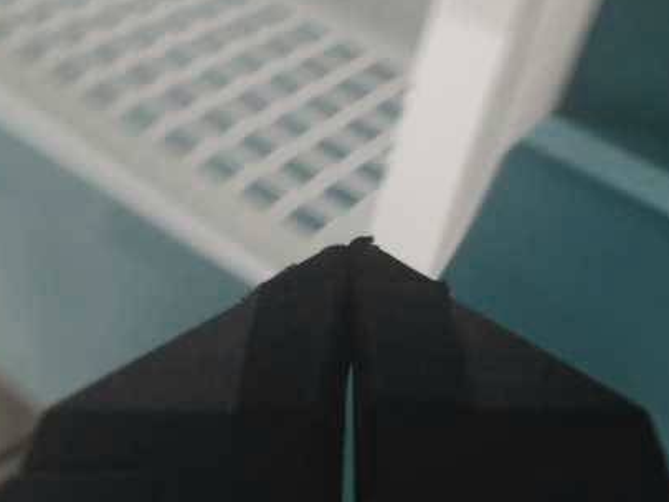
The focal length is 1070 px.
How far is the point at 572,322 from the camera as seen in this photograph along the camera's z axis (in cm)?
35.8

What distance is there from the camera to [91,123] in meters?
0.28

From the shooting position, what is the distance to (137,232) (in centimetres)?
46.2

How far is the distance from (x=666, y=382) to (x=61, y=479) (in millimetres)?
291

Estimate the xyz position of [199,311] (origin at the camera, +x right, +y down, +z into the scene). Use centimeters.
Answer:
(-5.8, 2.6, 45.7)

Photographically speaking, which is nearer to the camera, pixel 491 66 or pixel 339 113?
pixel 491 66

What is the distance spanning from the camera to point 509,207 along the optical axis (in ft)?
1.17

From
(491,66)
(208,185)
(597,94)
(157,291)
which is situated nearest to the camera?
(491,66)

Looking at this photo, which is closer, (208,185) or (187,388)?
(187,388)

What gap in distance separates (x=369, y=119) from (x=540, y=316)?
4.07 inches

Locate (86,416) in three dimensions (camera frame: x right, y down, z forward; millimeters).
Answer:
(-21, 14, 92)

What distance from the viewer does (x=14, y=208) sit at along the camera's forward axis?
1.663 feet

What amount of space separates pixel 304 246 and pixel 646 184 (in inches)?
4.81

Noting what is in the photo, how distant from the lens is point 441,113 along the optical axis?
22.5 cm

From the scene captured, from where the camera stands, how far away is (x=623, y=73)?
31.6 centimetres

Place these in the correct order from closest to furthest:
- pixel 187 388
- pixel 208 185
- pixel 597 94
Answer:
pixel 187 388, pixel 208 185, pixel 597 94

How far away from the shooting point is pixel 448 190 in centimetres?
23.2

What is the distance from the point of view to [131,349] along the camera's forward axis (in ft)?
1.62

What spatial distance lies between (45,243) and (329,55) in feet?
0.76

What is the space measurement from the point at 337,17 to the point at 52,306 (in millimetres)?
248

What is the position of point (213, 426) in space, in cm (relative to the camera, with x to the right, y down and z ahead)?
(-1.0, 1.5, 9.1)

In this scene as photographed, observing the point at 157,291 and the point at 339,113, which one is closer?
the point at 339,113

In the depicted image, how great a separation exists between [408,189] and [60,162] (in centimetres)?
27.5
